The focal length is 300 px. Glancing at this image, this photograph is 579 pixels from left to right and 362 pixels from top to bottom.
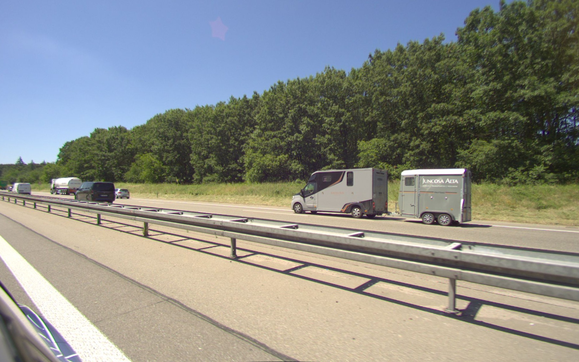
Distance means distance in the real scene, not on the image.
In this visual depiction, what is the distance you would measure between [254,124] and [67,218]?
47.2 meters

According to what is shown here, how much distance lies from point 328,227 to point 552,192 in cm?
1722

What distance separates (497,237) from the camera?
402 inches

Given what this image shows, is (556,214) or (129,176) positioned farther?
(129,176)

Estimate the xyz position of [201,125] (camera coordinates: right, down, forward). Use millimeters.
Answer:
(-18740, -11855, 67290)

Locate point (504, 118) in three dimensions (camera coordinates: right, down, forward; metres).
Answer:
(20.53, -5.56, 28.12)

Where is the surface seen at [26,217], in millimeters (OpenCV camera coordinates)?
(-12178, 1713, 14184)

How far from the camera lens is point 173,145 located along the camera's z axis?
244ft

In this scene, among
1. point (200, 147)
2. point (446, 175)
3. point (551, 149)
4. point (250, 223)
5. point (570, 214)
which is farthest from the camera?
point (200, 147)

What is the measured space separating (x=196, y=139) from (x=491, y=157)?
52319 mm

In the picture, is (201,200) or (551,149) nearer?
(551,149)

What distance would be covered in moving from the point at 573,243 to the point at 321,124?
37.0m

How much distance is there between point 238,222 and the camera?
44.0 ft

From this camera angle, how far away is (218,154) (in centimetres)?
5864

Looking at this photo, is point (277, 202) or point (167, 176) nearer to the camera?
point (277, 202)

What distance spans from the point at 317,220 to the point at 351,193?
10.7 feet

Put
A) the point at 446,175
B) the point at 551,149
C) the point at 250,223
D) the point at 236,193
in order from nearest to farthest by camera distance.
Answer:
the point at 250,223 < the point at 446,175 < the point at 551,149 < the point at 236,193

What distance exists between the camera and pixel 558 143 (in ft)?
89.9

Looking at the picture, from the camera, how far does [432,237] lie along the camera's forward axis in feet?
32.2

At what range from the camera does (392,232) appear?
1094cm

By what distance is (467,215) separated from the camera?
13.6 m

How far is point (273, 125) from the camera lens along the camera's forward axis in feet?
168

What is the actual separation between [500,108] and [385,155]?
43.1 ft
